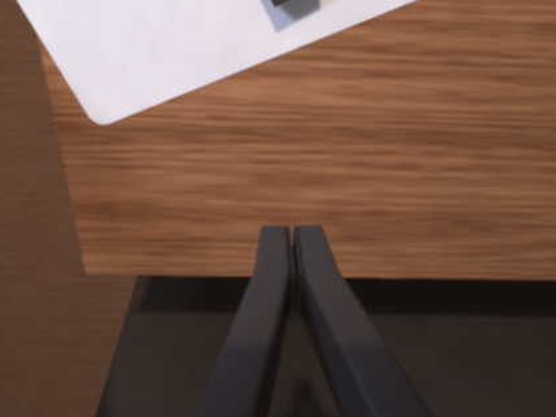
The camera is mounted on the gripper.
Need depth of the spot at pixel (380,233) from the camera.
Answer:
Depth: 50.7 cm.
Need depth of the spot at pixel (12,24) from the camera.
Answer:
Depth: 116.5 cm.
Need depth of the spot at pixel (236,232) from the camera.
Answer:
Depth: 49.8 cm.
Need depth of the spot at pixel (34,124) from the camera.
Answer:
Depth: 130.0 cm.
Need depth of the spot at pixel (77,16) from the camera.
Answer:
Depth: 38.2 cm.
Need depth of the spot at pixel (42,150) from the camera.
Answer:
Depth: 134.1 cm.
